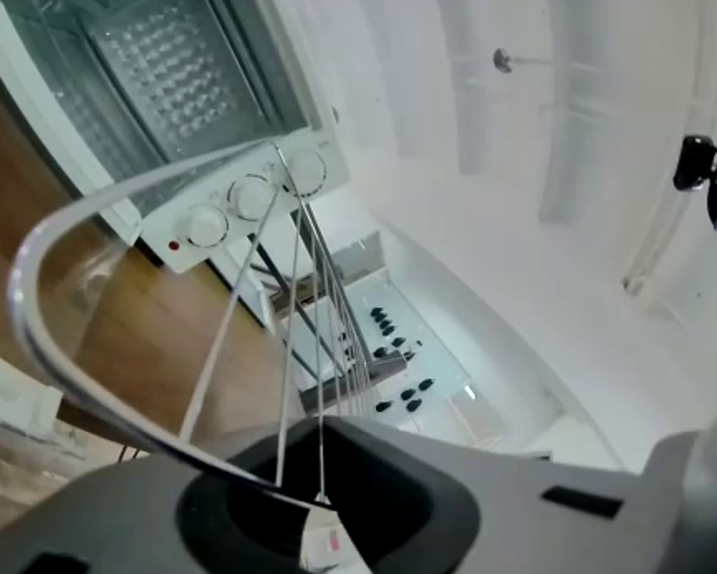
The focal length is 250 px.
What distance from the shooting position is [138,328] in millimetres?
180

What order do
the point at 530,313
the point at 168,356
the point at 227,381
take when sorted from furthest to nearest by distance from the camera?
the point at 530,313, the point at 227,381, the point at 168,356

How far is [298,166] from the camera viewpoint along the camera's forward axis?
0.818 ft

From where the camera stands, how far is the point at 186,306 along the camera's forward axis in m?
0.29

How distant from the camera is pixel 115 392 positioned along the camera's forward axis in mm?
122

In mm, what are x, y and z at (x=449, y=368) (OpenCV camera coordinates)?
(1504, 1302, 3913)

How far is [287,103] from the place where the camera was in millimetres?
227

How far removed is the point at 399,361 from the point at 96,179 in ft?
7.09

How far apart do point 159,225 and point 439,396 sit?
413.7 cm

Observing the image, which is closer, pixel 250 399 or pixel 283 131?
pixel 283 131

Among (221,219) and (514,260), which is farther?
(514,260)

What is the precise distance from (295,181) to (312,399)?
186.5 cm

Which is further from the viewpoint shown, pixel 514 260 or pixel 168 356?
pixel 514 260

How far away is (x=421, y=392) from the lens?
372.7cm

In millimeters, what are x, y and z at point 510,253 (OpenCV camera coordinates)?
(1606, -349, 2479)

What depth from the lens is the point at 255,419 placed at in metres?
0.32

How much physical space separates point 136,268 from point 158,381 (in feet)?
0.44

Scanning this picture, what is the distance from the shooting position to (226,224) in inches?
9.84

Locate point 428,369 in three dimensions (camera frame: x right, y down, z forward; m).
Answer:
(1.152, 1.333, 3.939)

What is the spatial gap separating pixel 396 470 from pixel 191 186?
291 millimetres

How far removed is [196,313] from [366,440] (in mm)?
326

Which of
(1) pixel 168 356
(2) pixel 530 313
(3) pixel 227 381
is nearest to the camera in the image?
(1) pixel 168 356

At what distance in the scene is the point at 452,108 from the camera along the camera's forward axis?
9.458 ft
